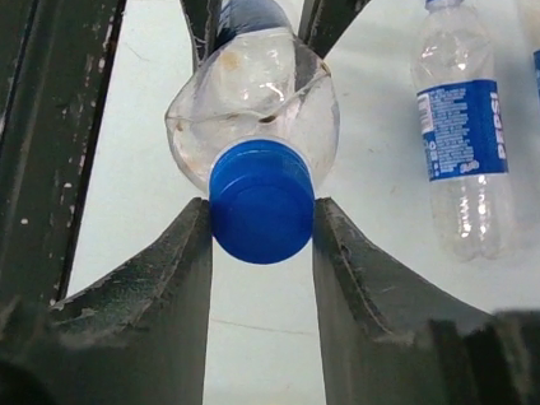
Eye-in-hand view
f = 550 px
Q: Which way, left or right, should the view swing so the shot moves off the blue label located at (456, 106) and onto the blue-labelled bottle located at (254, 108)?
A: left
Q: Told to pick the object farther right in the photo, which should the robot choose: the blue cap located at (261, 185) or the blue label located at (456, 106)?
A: the blue label
